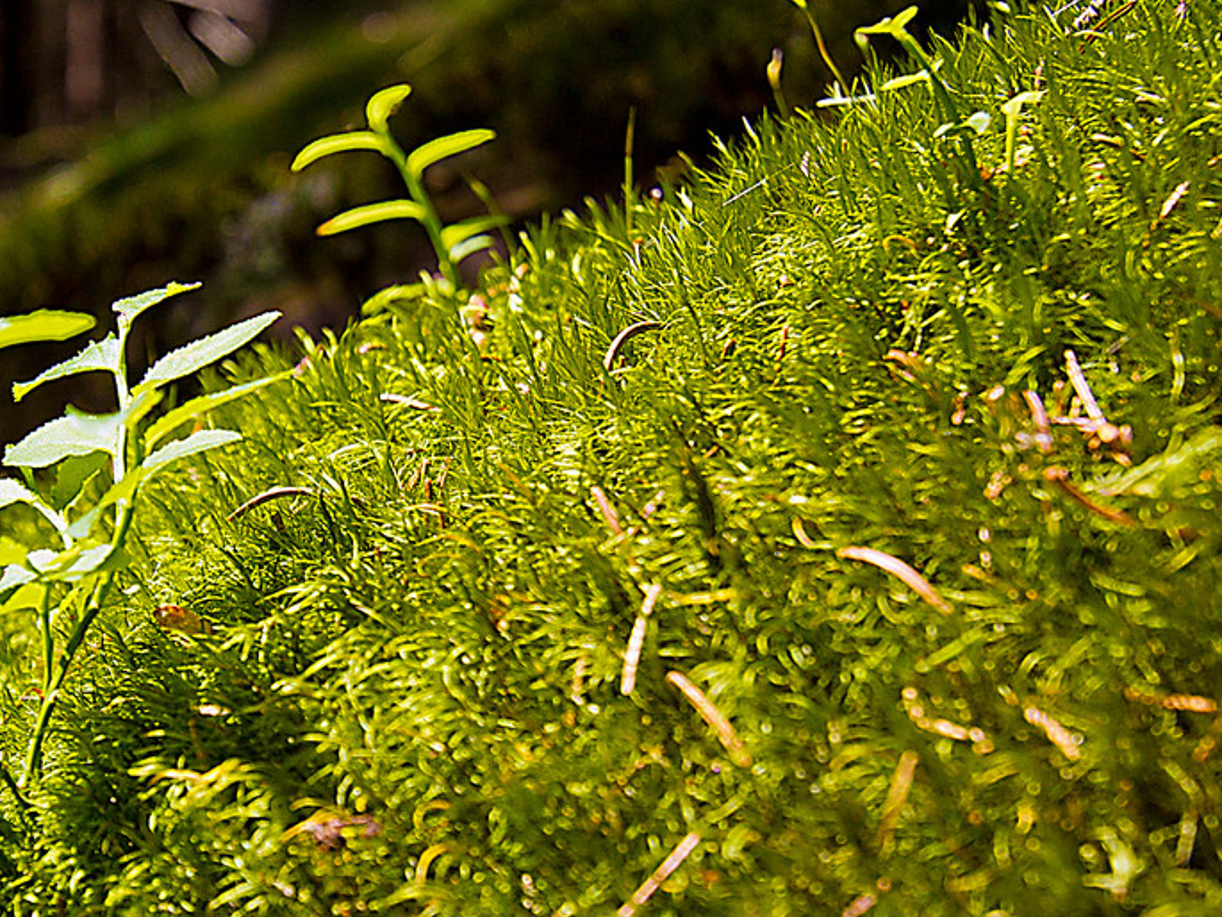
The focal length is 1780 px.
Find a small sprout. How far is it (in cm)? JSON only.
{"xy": [411, 186], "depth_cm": 23.7}
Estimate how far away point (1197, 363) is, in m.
0.198
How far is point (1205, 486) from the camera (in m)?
0.187
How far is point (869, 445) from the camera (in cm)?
20.2
